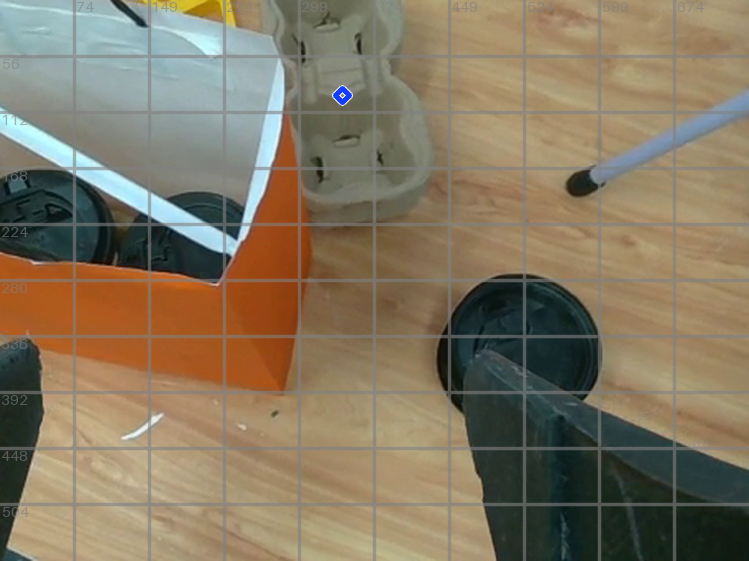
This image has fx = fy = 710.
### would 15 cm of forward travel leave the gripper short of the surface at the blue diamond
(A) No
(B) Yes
B

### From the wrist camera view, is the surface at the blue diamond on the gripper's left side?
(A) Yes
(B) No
B

